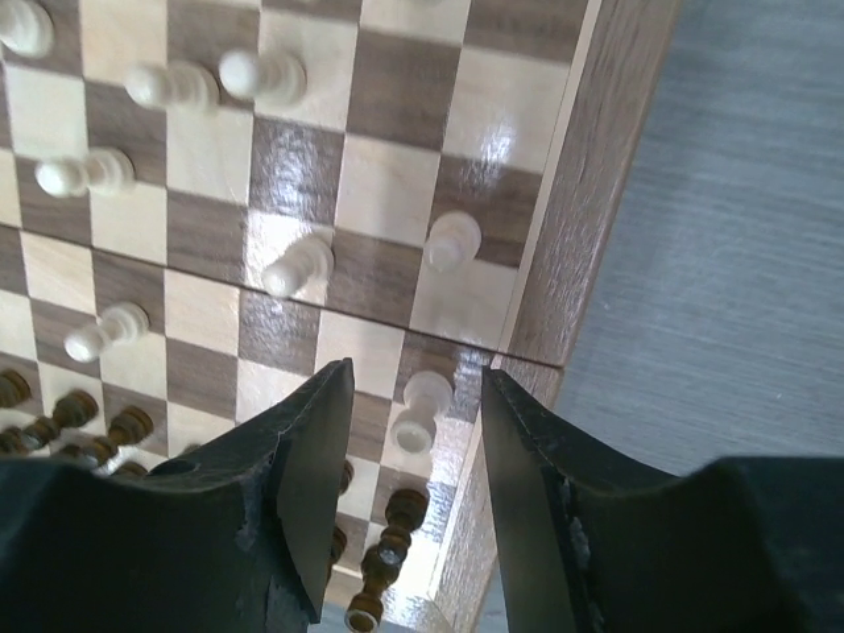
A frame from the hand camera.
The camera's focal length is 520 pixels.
### Is the dark brown pawn @ (16, 392) sitting left or right of the fingertips?
left

### Sideways move to line up with the pale pawn @ (103, 172), please. A rough figure will do.
left by 10cm

### How far forward of the tool tip is the pale pawn @ (103, 172), along the tool axis? A rough figure will do.
6cm

